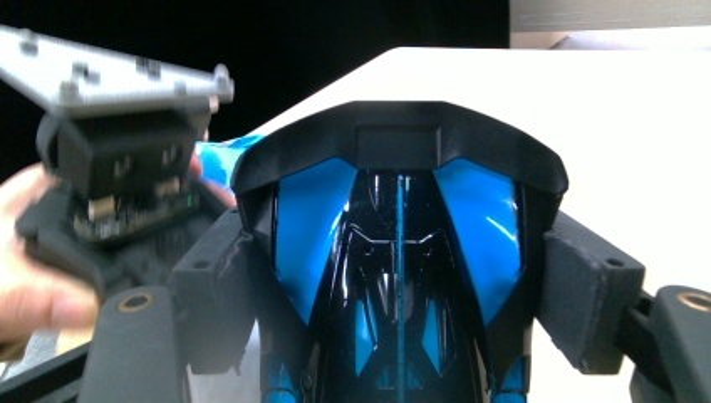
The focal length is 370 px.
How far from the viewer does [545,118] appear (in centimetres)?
33.4

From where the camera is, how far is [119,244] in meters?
0.136

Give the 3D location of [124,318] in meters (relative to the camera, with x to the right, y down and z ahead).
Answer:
(-0.037, 0.019, 0.058)

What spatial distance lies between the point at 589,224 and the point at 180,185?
0.779 feet

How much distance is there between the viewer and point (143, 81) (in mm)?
124

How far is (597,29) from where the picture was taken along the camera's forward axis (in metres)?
1.818

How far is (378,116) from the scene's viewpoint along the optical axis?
72 mm

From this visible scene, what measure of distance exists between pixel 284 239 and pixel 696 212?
25.2cm

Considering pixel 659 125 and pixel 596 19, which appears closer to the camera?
pixel 659 125

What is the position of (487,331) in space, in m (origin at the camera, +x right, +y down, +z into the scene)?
(0.027, 0.027, 0.074)

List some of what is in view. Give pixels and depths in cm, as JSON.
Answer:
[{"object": "black-and-blue toy car", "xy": [399, 252], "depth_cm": 7.5}]

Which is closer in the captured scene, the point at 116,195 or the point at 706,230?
the point at 116,195

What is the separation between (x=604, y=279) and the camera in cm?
6.3

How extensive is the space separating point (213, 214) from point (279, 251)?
0.333 feet

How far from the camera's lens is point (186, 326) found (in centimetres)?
6.3

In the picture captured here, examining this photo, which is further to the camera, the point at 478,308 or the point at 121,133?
the point at 121,133

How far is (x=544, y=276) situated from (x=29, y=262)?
0.171m

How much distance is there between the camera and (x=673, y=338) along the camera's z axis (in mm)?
53
